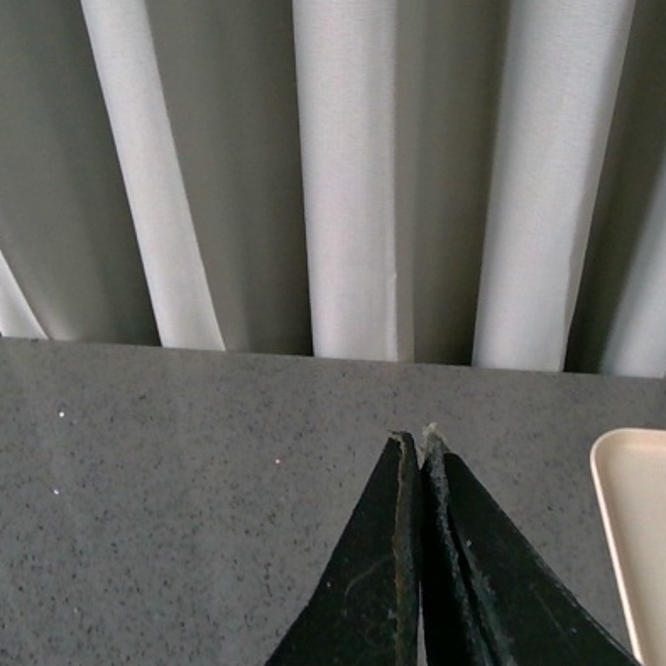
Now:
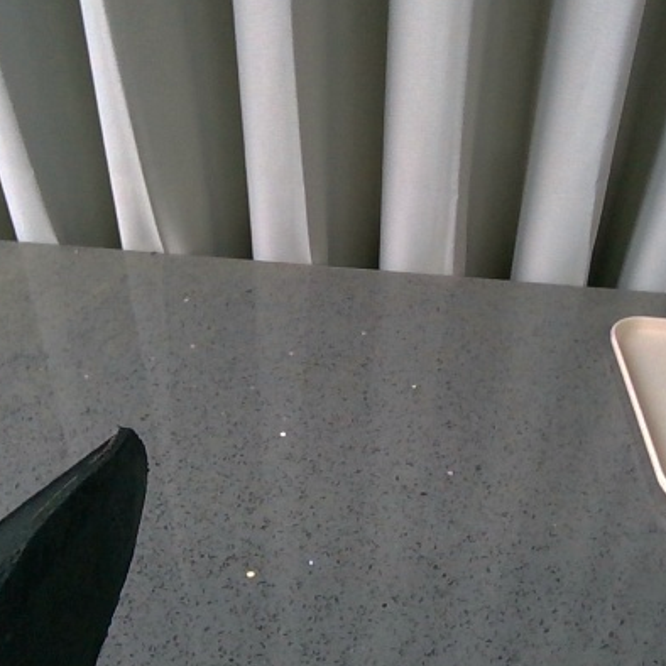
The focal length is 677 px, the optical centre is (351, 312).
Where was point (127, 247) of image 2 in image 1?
[5, 334]
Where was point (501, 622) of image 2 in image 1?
out of view
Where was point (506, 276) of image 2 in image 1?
[465, 361]
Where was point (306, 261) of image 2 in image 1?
[219, 348]
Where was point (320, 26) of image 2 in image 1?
[202, 70]
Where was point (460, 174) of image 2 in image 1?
[398, 249]
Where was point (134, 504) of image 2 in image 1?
on the gripper
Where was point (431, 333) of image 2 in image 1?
[364, 458]
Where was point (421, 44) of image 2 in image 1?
[334, 93]
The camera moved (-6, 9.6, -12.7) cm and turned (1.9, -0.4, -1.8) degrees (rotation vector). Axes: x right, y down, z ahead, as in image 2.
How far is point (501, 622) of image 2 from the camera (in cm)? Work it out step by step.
Same point in image 1: out of view, so can't triangulate
Depth by eye ~ 34.6 cm
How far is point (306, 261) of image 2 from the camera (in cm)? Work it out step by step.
Same point in image 1: (219, 348)
Lens distortion: small
Corrected for the turn = (219, 348) rotated by (-1.9, 0.4, 1.8) degrees = (222, 366)
Disparity in y = 366 - 261 = 105 px
Pixels from centre = 366 - 312 = 54 px
Depth = (focal length * move down - pixels from centre * move ahead) / disparity = (677 * 9.6 - 54 * (-12.7)) / 105 = (6499.2 - (-685.8)) / 105 = 7185 / 105 = 68.4 cm
